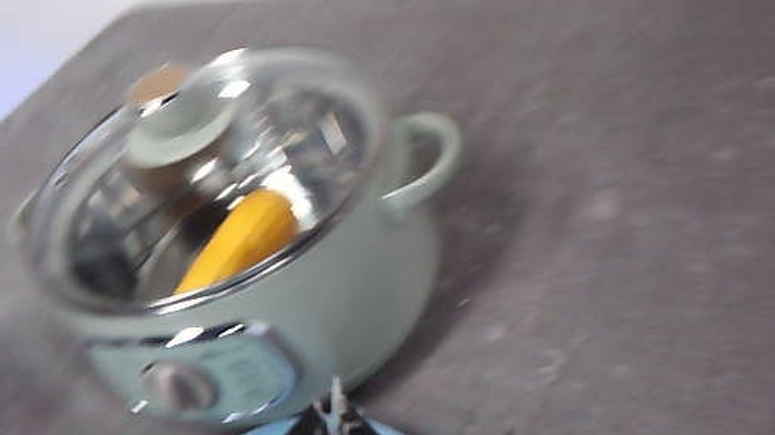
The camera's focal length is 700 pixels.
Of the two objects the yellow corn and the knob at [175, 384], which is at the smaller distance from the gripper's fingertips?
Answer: knob
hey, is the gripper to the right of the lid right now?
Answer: yes
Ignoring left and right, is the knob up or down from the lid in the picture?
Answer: down
